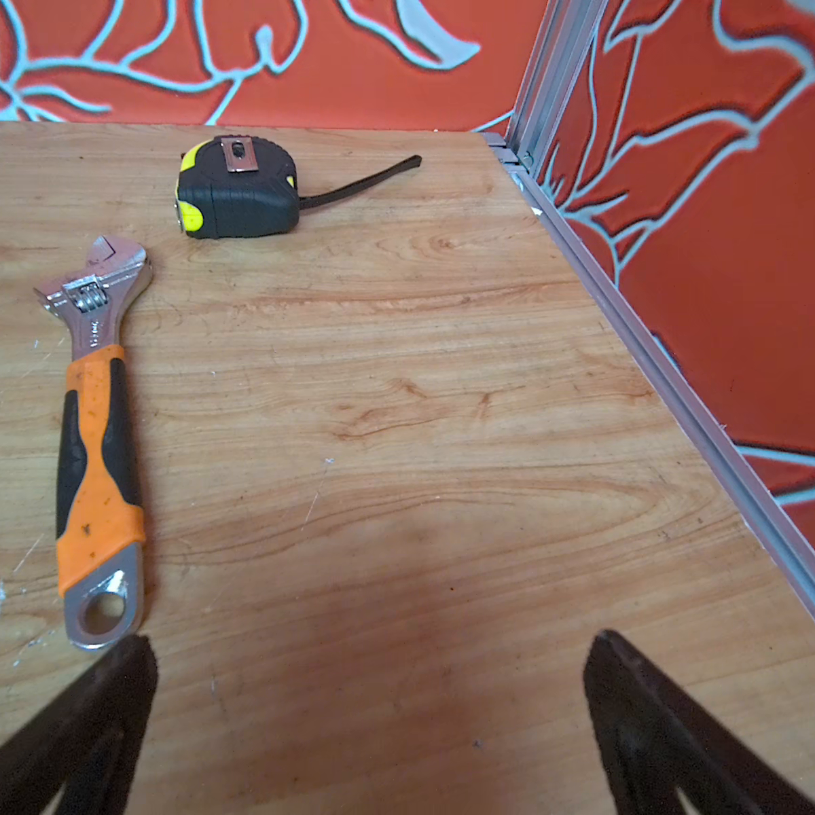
1. As seen in the picture, which way should the gripper move horizontally to make room between itself and the orange-handled wrench located at column 88, row 298?
[1] left
[2] right
[2]
2. Hey, if I want the gripper to line up with the orange-handled wrench located at column 88, row 298, should it head down or up in the picture?
[1] up
[2] down
[1]
3. Would the gripper's fingertips be past the orange-handled wrench located at column 88, row 298 after a 9.4cm push forward?
[1] Yes
[2] No
[2]
4. Would the gripper's fingertips need to travel 8cm or less in a straight line to reach the handle located at column 97, row 502?
[1] Yes
[2] No
[2]
